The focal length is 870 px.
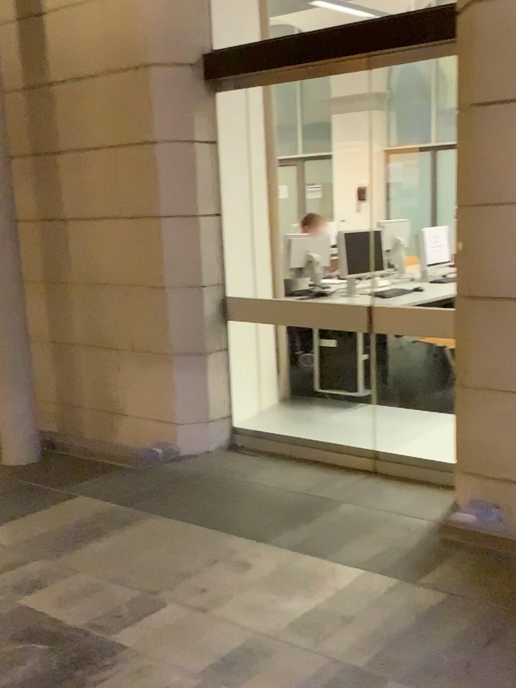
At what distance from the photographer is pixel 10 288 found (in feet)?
16.0

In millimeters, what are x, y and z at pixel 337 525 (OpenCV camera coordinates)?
(345, 789, 3749)

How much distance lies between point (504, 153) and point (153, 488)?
230cm

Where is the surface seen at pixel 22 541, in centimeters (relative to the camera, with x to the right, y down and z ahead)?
(-101, 85, 374)

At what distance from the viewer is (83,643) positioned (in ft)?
9.27

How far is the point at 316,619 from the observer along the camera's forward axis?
9.52ft

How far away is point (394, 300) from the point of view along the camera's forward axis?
4.29 m

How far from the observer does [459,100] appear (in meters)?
3.59

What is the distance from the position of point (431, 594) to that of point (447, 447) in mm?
1476

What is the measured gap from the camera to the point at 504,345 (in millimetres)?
3603

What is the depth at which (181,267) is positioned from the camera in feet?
15.9

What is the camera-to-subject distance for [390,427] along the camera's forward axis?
4.78m

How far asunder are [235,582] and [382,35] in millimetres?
2577

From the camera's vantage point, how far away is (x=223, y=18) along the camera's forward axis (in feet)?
15.7

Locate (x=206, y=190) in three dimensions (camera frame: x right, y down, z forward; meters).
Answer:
(-0.28, -0.84, 4.80)
